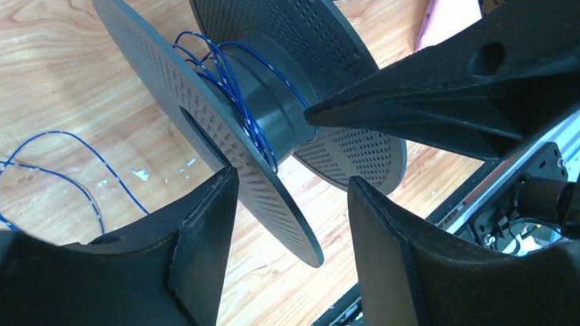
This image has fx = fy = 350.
Quick check: is the spool near (260, 4) to the right of the end effector? Format: JSON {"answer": false}
in the frame, does the pink cloth near (452, 12) sit left or right of the spool near (260, 4)? Format: JSON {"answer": "right"}
Suppose the pink cloth near (452, 12) doesn't move. Would the spool near (260, 4) have to travel farther from the camera or closer to the camera to reach it? Format: JSON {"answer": "farther"}
